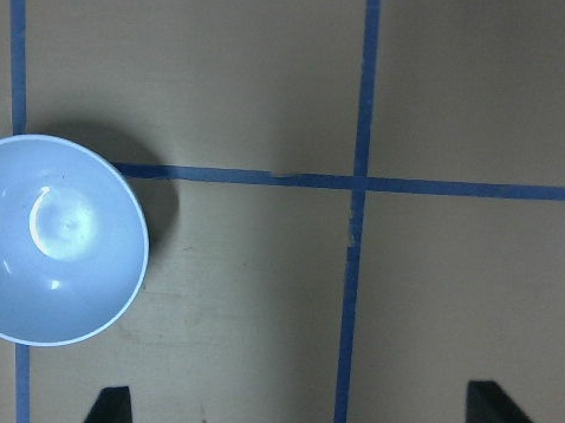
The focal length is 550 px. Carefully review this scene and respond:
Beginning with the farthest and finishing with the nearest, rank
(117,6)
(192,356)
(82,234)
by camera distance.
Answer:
(192,356)
(82,234)
(117,6)

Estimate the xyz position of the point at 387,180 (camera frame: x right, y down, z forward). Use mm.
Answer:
(78, -24, 420)

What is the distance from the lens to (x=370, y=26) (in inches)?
15.42

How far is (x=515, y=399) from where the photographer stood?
47.4 cm

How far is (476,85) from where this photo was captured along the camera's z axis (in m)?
0.406

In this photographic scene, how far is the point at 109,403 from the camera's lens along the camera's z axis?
0.433ft

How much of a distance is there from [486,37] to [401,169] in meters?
0.111

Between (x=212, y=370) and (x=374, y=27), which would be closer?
(x=374, y=27)

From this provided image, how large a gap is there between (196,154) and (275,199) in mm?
68

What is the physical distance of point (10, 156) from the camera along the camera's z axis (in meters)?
0.361

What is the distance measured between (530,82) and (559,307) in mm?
182

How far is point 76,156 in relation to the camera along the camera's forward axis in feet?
1.207

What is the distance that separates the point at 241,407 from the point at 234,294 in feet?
0.324

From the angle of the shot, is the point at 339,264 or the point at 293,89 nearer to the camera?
the point at 293,89

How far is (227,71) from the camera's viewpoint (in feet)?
1.296

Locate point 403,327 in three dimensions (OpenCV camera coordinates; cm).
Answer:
(9.7, 9.3, 45.1)

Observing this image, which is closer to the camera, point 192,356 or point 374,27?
point 374,27

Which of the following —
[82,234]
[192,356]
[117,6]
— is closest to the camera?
[117,6]

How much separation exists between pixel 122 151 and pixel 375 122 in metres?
0.189

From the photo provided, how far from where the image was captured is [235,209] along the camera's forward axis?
0.420 m

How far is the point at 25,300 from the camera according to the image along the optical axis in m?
0.394

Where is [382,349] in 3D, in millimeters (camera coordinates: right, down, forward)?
(80, 111, 454)

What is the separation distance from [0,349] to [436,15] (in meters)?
0.423
